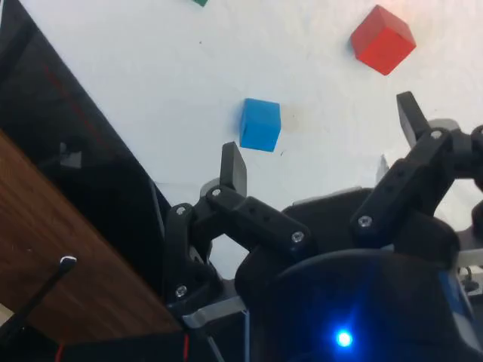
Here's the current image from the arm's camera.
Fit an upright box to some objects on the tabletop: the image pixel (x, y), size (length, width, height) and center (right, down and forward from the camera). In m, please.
1. red cube: [383, 40]; [0.050, 0.048, 0.051]; [0.162, -0.166, 0.536] m
2. blue cube: [260, 123]; [0.052, 0.045, 0.054]; [0.024, -0.082, 0.639] m

